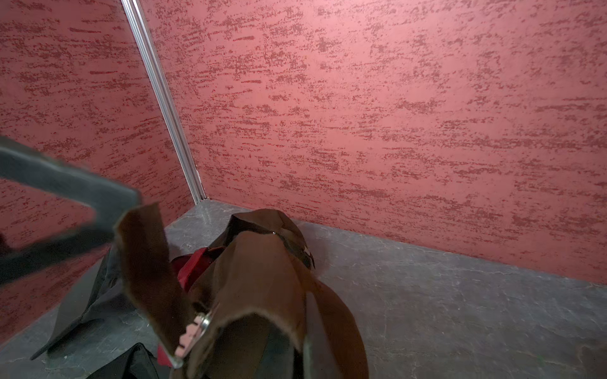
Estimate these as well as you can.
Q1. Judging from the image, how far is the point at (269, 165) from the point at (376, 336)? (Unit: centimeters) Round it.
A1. 47 cm

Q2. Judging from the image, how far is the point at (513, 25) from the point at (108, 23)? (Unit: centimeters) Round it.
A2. 88 cm

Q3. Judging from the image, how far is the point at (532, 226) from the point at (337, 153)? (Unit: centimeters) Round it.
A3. 40 cm

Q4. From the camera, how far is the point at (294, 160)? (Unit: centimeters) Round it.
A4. 60 cm

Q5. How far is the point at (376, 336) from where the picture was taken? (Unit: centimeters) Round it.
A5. 38 cm

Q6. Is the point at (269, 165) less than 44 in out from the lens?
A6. yes

